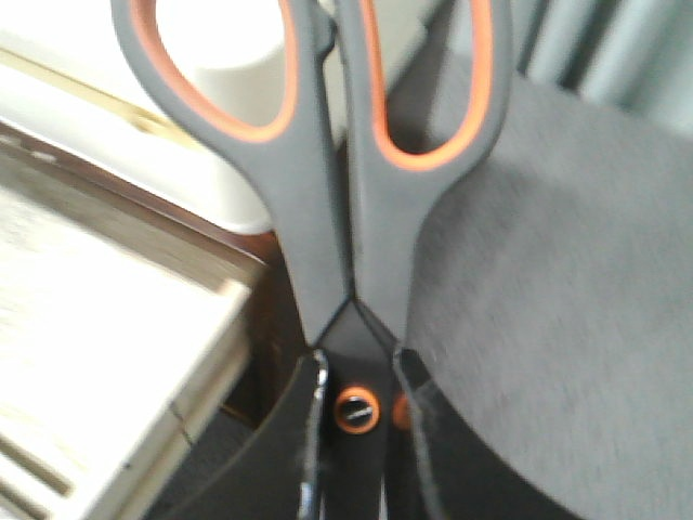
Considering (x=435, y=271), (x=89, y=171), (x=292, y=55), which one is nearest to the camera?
(x=292, y=55)

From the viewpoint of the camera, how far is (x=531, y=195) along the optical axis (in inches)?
21.72

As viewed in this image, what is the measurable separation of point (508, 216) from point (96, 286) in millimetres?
386

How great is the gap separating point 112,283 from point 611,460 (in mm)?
358

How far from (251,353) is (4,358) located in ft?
0.38

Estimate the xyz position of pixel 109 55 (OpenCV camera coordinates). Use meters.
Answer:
(-0.081, -0.065, 0.181)

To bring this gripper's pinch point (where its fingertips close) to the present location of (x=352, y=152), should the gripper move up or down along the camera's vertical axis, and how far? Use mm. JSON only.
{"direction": "up", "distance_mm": 52}

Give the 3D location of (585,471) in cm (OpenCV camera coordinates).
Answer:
(16.6, 15.8, 37.9)

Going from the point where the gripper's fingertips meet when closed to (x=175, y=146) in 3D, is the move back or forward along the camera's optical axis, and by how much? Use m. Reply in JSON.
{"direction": "forward", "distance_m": 0.078}

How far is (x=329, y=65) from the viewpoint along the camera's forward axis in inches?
8.36

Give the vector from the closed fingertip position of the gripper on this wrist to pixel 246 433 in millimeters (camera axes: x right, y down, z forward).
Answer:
(-74, 98, 257)

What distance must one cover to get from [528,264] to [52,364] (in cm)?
39.1

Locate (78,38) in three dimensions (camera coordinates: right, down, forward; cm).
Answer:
(-9.3, -7.2, 18.4)

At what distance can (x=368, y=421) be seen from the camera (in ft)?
0.36

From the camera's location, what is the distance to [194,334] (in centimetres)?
22.5

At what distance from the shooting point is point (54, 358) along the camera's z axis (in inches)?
10.08

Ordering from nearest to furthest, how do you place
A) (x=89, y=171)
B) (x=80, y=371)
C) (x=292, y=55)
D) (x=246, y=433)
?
(x=292, y=55) < (x=89, y=171) < (x=80, y=371) < (x=246, y=433)

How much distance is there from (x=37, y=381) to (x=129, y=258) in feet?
0.25

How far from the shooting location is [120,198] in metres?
0.22

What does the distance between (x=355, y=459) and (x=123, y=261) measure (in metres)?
0.23

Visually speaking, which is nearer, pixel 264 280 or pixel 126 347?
pixel 264 280

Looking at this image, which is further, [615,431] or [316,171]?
[615,431]

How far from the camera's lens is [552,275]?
488 mm

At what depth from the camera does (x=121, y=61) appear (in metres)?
0.18

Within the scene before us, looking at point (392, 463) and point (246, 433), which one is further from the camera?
point (246, 433)

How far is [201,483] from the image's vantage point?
353 millimetres

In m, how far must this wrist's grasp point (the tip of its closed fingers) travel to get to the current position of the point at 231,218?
0.11
